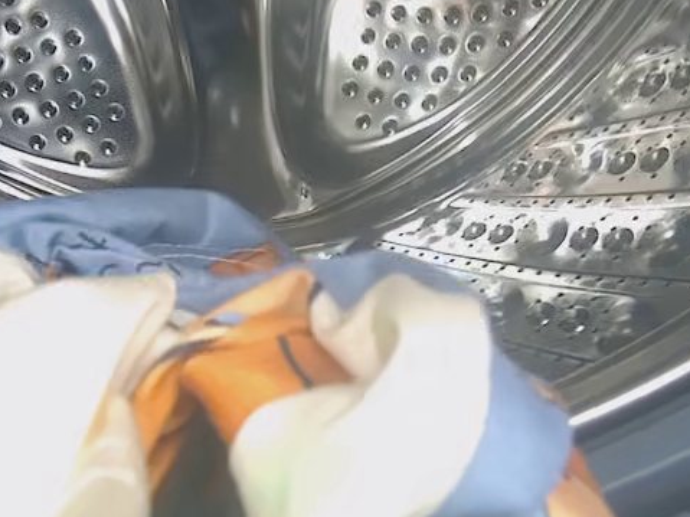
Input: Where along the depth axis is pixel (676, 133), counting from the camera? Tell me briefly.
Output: Approximately 0.301 m.
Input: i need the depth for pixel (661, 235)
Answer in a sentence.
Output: That's 0.286 m.
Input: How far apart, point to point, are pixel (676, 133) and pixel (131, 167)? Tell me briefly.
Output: Close to 0.259 m.
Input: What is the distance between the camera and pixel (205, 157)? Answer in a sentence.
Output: That's 0.377 m.
